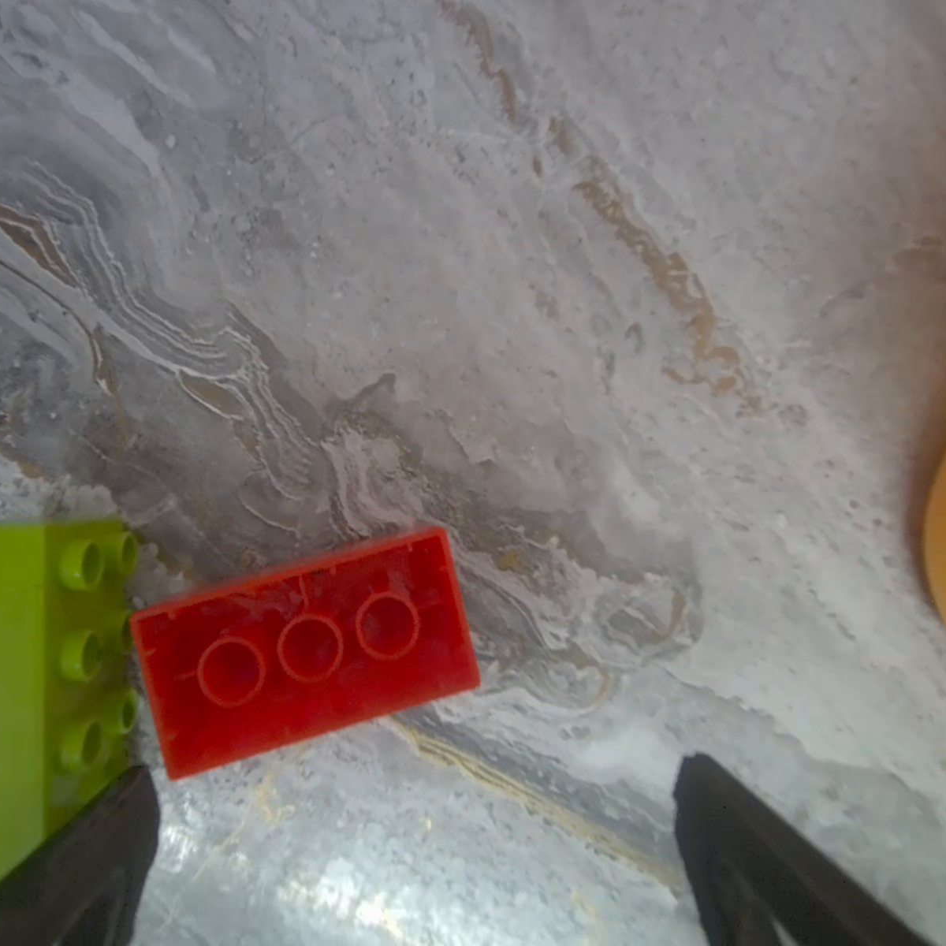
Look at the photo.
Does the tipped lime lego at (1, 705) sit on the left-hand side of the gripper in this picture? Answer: yep
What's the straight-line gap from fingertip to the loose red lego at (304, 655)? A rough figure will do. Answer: 3 centimetres
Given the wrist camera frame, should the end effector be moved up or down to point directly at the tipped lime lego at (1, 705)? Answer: up
